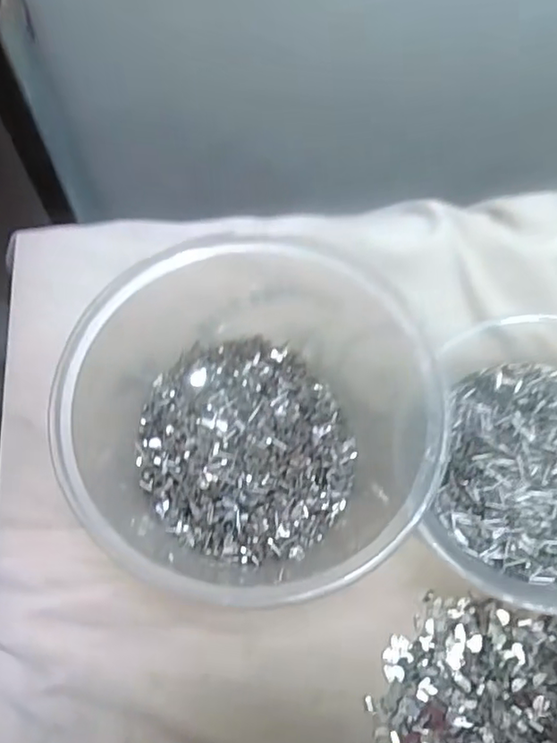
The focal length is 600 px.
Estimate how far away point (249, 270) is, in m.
0.213
